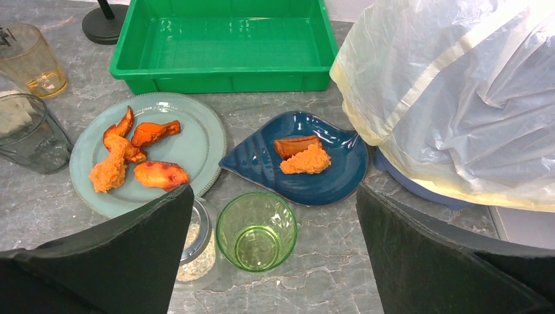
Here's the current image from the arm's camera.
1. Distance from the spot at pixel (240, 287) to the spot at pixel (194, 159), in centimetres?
19.0 centimetres
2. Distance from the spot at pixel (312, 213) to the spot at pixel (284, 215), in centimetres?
9.8 centimetres
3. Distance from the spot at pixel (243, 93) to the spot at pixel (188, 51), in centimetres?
15.6 centimetres
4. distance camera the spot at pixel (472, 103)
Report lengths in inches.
9.2 inches
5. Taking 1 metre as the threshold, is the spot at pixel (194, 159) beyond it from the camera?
no
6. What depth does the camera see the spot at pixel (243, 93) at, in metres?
0.503 metres
